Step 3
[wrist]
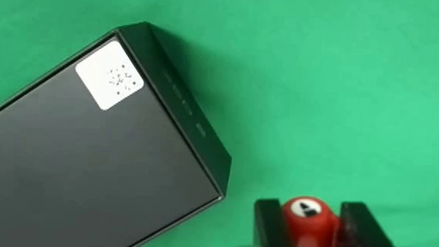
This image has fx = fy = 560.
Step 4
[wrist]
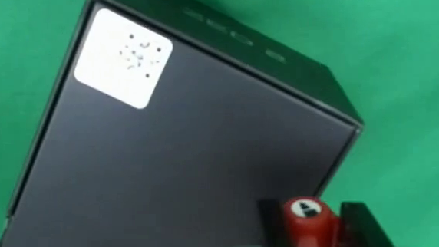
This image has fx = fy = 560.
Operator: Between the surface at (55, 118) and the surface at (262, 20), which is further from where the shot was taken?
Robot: the surface at (262, 20)
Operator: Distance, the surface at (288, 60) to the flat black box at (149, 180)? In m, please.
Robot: 0.075 meters
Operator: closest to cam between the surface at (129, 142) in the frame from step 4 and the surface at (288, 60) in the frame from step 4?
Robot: the surface at (129, 142) in the frame from step 4
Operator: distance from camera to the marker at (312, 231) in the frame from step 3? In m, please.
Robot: 0.161 meters
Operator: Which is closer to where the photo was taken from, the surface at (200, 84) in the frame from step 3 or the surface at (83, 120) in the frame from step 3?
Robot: the surface at (83, 120) in the frame from step 3
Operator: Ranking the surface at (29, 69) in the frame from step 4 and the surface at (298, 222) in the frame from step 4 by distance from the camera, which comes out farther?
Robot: the surface at (29, 69) in the frame from step 4
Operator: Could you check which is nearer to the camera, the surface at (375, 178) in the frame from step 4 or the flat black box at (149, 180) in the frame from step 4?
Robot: the flat black box at (149, 180) in the frame from step 4
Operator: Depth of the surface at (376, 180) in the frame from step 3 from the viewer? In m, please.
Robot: 0.359 meters
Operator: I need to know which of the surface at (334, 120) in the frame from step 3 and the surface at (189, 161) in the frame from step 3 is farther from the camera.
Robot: the surface at (334, 120) in the frame from step 3
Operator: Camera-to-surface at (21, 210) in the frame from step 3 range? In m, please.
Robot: 0.295 meters
